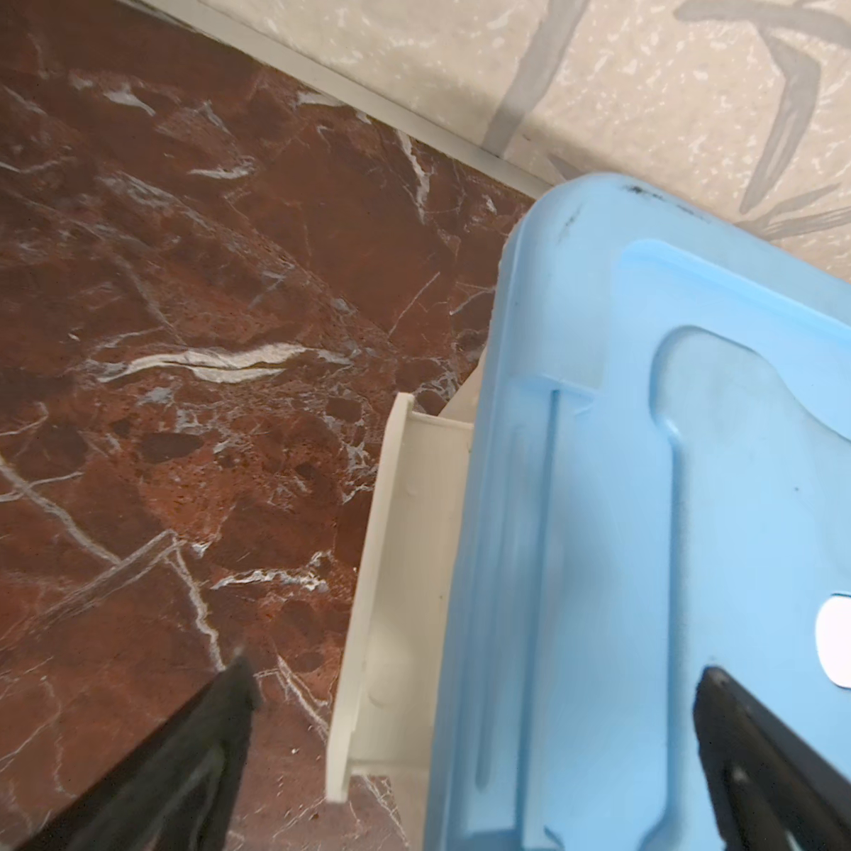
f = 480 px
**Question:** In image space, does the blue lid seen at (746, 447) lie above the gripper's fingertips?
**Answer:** yes

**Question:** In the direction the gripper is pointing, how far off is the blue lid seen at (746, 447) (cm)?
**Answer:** 6.3 centimeters

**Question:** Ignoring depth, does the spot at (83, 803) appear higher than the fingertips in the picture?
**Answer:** no

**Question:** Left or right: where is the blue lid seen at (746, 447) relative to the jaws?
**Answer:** right

